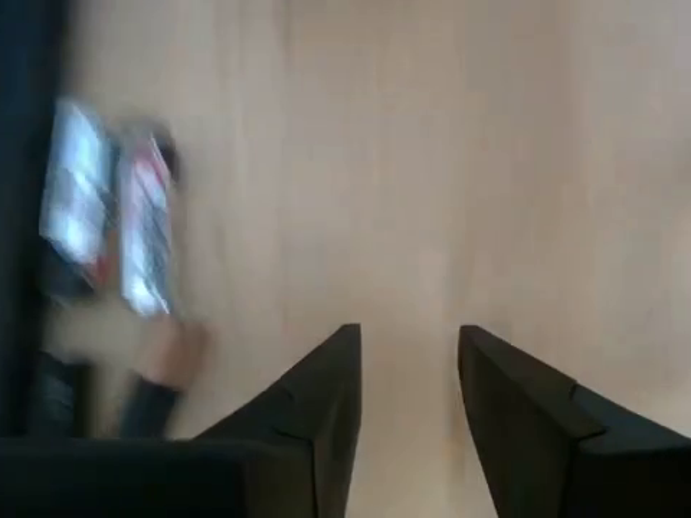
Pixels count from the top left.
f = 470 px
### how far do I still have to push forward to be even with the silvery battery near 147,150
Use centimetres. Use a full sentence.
Measured along the approach axis, the fingertips are short of the silvery battery near 147,150 by 3.4 centimetres.

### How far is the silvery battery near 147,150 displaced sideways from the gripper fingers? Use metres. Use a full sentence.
The arm's lateral step to align the jaws with the silvery battery near 147,150 is 0.073 metres left.

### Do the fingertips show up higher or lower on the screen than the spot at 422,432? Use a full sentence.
The fingertips are higher in the image.

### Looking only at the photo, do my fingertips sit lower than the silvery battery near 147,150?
Yes.

